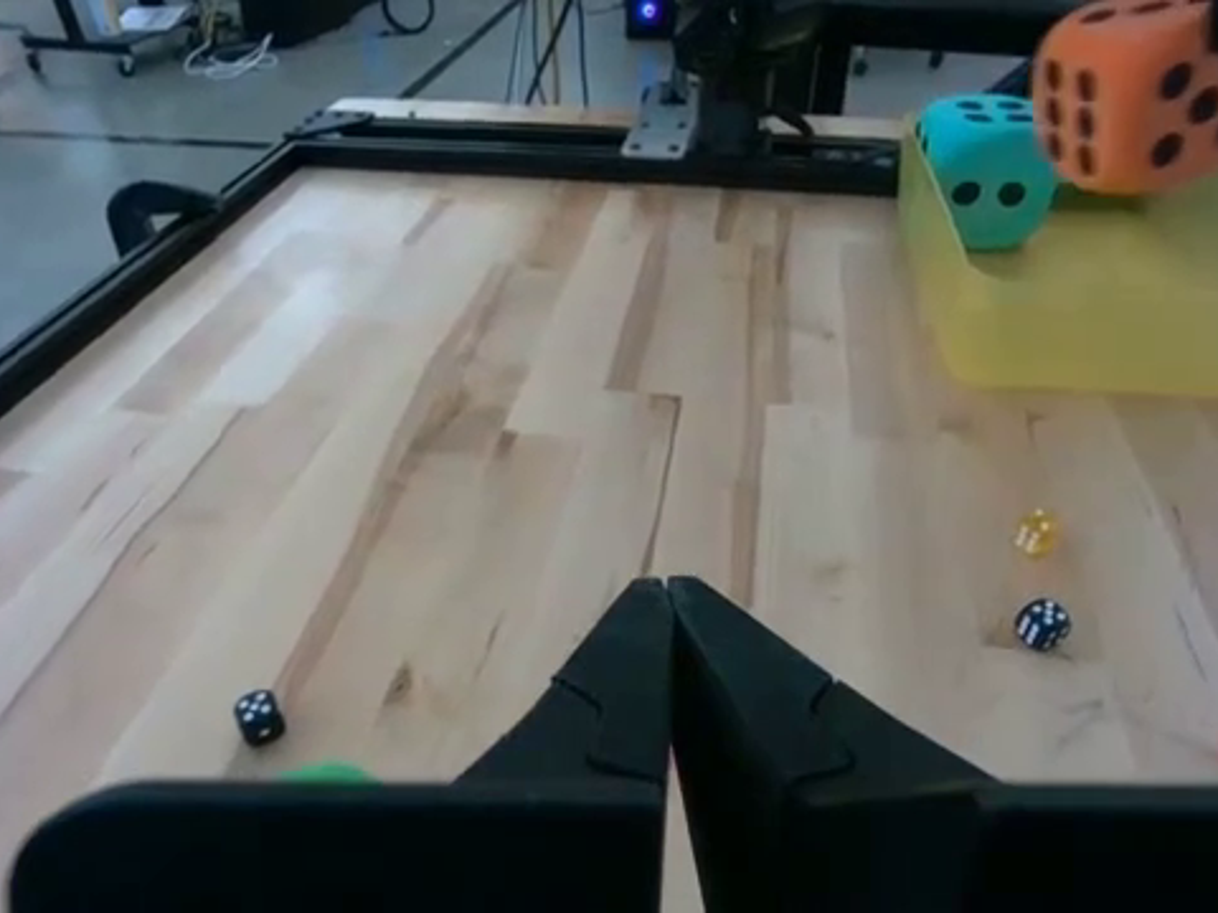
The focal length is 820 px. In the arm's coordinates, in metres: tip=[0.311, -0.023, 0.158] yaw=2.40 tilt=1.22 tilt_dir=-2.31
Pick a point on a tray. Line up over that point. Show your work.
Tray: pixel (1117, 290)
Going straight down, the gripper lands: below the picture
Gap right in the picture ≈ 0.240 m
Gap up in the picture ≈ 0.282 m
Picture right, in the arm's axes = (cos(yaw), sin(yaw)) = (cos(2.40), sin(2.40)) = (-0.737, 0.675)
Picture up, in the arm's axes = (-sin(yaw), cos(yaw)) = (-0.675, -0.737)
Move = gap right × picture right + gap up × picture up = 0.240 × (-0.737, 0.675) + 0.282 × (-0.675, -0.737) = (-0.367, -0.046) m
Target = tip + move = (0.311, -0.023) + (-0.367, -0.046) = (-0.056, -0.069) m
Distance to move = √((-0.367)² + (-0.046)²) = 0.370 m
Lined up before moving (within 0.02 m)? 0.370 ≥ 0.02, so no
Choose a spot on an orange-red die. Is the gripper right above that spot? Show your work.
Orange-red die: pixel (1160, 92)
Going straight down, the gripper lands: below the picture
Gap right in the picture ≈ 0.257 m
Gap up in the picture ≈ 0.336 m
Picture right, in the arm's axes = (cos(yaw), sin(yaw)) = (cos(2.40), sin(2.40)) = (-0.737, 0.675)
Picture up, in the arm's axes = (-sin(yaw), cos(yaw)) = (-0.675, -0.737)
Move = gap right × picture right + gap up × picture up = 0.257 × (-0.737, 0.675) + 0.336 × (-0.675, -0.737) = (-0.416, -0.074) m
Target = tip + move = (0.311, -0.023) + (-0.416, -0.074) = (-0.105, -0.097) m
Distance to move = √((-0.416)² + (-0.074)²) = 0.423 m
Lined up (within 0.02 m)? 0.423 ≥ 0.02, so no
